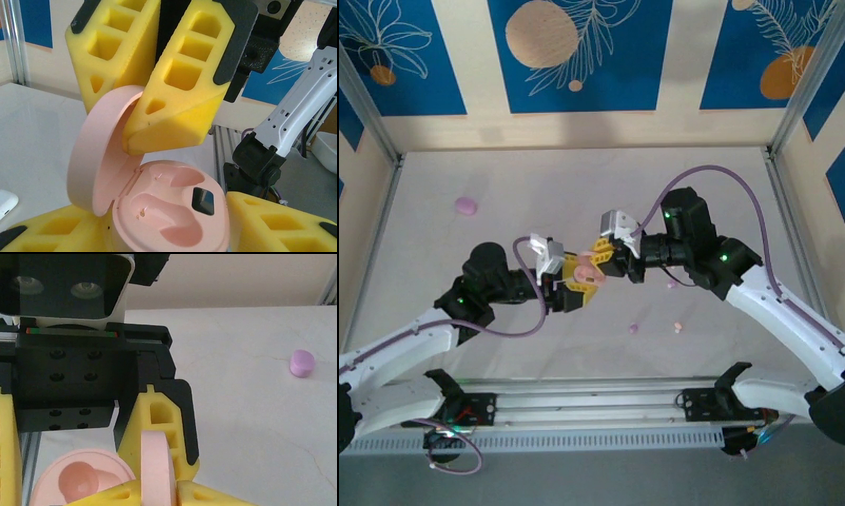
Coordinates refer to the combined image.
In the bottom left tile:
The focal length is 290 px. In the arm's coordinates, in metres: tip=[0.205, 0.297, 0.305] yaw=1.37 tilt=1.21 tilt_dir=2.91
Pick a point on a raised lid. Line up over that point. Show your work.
Raised lid: at (158, 492)
Spot straight below the gripper: (162, 493)
Gap right in the image ≈ -0.003 m
Gap up in the image ≈ -0.010 m
Image right, in the arm's axes = (cos(yaw), sin(yaw)) = (cos(1.37), sin(1.37)) = (0.199, 0.980)
Image up, in the arm's axes = (-sin(yaw), cos(yaw)) = (-0.980, 0.199)
Move = gap right × image right + gap up × image up = -0.003 × (0.199, 0.980) + (-0.010) × (-0.980, 0.199) = (0.009, -0.005) m
Goal = tip + move = (0.205, 0.297) + (0.009, -0.005) = (0.214, 0.292) m
Length of the move = √(0.009² + (-0.005)²) = 0.010 m
Lined up already (within 0.02 m)? 0.010 < 0.02, so yes
